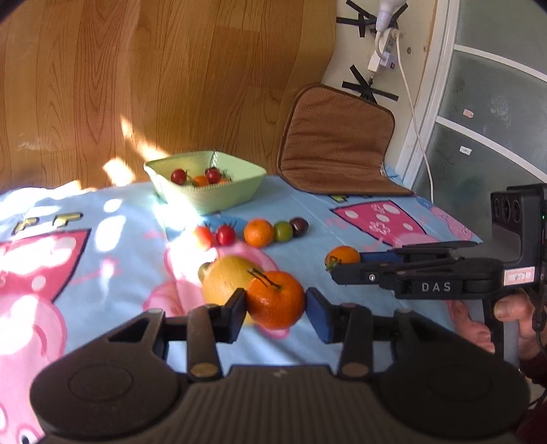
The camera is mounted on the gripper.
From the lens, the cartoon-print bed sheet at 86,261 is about 23.7 centimetres away.
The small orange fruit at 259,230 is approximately 3.9 centimetres in width.
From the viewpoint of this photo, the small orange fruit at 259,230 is 31.6 centimetres away.
